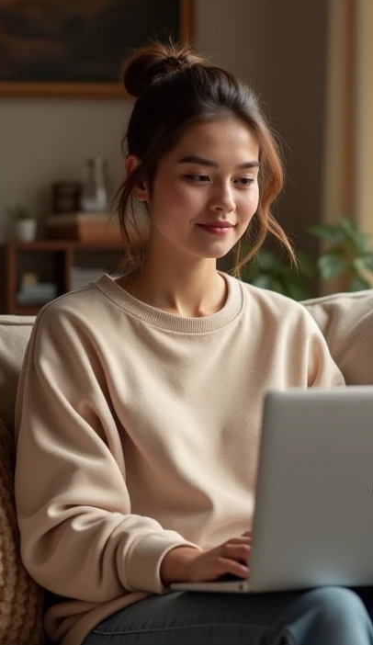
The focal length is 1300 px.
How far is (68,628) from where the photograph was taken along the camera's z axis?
175 cm

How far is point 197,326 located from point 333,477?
1.95 feet

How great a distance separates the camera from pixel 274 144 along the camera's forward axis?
200cm

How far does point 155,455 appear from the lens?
1.78m

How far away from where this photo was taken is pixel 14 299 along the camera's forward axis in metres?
4.68

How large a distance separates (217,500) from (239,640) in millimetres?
294

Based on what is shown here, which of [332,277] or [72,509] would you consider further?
[332,277]

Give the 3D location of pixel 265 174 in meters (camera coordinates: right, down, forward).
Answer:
(0.13, -0.25, 2.15)

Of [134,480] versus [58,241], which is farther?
[58,241]

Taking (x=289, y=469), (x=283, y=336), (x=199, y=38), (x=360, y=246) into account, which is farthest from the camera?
(x=199, y=38)

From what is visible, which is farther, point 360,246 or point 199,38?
point 199,38

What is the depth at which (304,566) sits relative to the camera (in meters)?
1.43

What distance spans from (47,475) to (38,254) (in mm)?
3292

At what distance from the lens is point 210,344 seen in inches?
75.6

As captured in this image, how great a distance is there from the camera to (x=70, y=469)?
1710mm

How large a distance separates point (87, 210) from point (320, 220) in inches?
35.8

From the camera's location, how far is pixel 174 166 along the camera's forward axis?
1894mm

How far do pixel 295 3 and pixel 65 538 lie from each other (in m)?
3.80

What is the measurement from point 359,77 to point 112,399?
279cm

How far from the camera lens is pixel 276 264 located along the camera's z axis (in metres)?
4.53

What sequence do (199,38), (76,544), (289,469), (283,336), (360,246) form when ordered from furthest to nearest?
(199,38), (360,246), (283,336), (76,544), (289,469)

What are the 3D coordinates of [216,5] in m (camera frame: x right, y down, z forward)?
(0.12, -1.23, 5.05)

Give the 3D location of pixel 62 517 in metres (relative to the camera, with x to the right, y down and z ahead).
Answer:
(-0.16, 0.25, 1.69)
